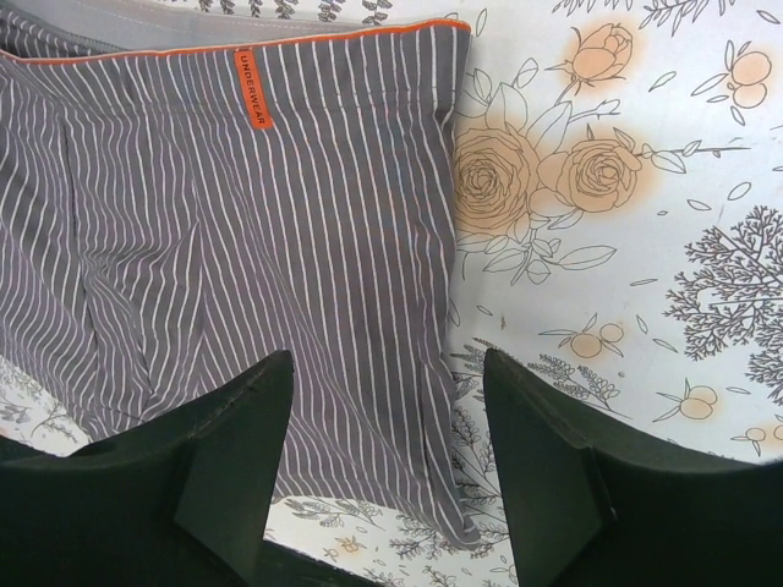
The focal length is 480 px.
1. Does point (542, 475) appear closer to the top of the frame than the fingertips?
no
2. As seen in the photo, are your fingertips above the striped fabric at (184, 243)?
no
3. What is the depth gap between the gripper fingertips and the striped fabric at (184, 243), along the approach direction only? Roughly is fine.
about 0.10 metres
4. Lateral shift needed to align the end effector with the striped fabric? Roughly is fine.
left by 0.11 metres
